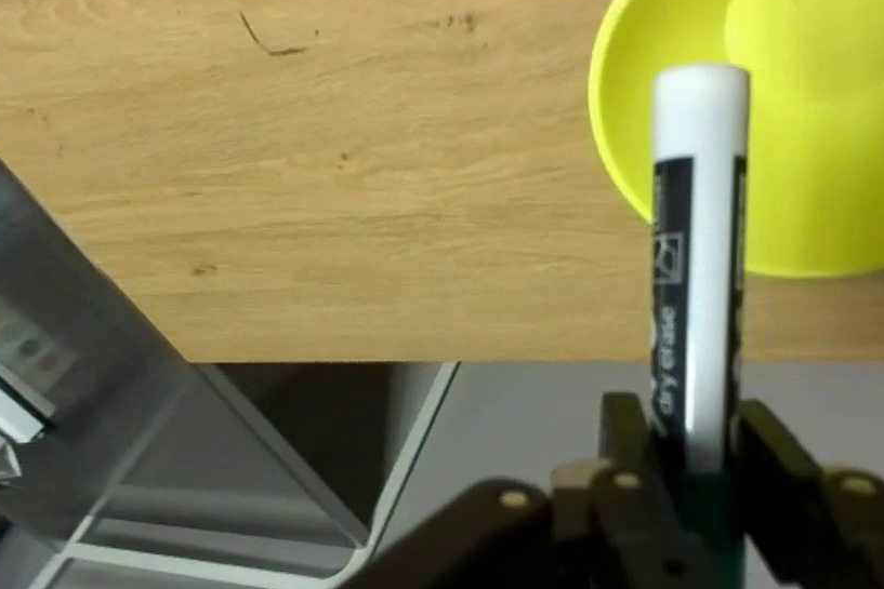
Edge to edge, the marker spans 1.6cm.
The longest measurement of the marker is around 8.4cm.
